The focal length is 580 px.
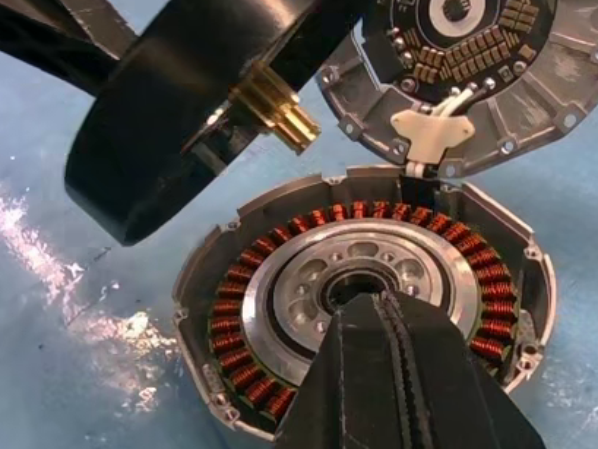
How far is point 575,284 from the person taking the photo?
17.7 cm

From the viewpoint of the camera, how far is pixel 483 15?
0.16 metres

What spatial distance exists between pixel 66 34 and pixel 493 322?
0.362ft

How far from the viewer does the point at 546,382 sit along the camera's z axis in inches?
6.09

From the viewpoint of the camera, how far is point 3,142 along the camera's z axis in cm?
31.7

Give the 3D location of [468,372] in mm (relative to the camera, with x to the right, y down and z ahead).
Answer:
(22, 19, 73)

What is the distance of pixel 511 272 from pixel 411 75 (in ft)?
0.22

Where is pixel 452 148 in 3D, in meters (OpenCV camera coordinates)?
(0.046, -0.023, 0.171)

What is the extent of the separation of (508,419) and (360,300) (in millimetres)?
31

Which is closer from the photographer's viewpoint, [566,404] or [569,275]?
[566,404]

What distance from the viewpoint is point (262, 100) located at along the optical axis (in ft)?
0.40

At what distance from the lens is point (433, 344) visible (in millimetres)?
78

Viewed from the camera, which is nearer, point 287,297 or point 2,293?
point 287,297

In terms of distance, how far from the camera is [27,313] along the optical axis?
213 millimetres

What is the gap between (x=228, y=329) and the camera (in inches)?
6.06

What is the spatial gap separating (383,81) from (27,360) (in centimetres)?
15.0

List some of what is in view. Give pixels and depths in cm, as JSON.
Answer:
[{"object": "lid", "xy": [499, 28], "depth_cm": 16.1}, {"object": "motor housing", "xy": [304, 280], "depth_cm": 16.1}]
